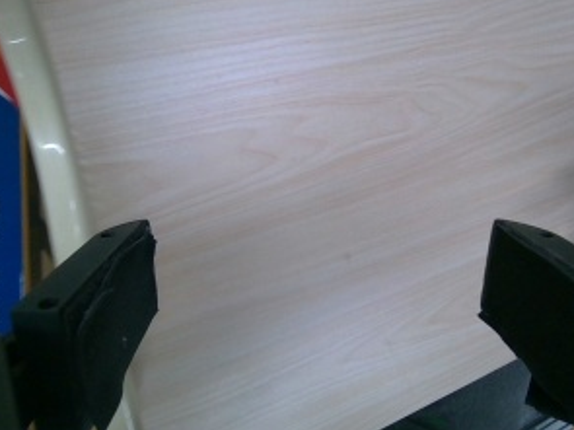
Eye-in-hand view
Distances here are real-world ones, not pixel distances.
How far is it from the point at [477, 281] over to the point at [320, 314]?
15.1cm
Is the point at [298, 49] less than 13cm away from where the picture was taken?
No
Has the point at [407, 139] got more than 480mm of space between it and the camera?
No
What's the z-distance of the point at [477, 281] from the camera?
37.1cm
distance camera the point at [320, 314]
32.0cm
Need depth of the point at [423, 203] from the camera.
34.4cm
